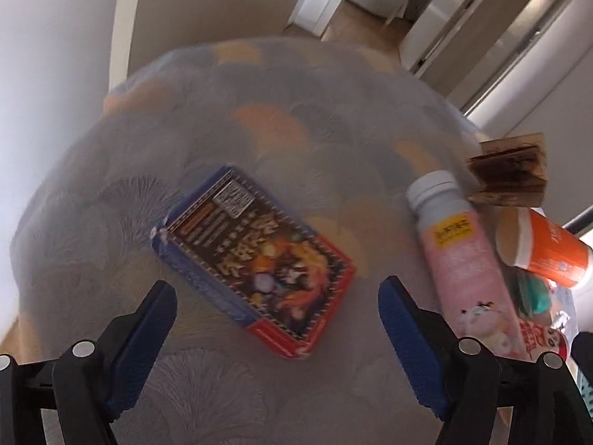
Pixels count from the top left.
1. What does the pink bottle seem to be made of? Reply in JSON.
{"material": "plastic"}
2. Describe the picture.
A two-fingered gripper is over a patterned, cloth-covered table holding a colourful box, with a bottle and other items grouped at the right.
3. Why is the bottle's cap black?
The bottle's cap is actually white.
4. Give me the width of the flat colourful box located at [255, 268], please.
6.1 centimeters
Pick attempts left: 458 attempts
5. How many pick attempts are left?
458 attempts
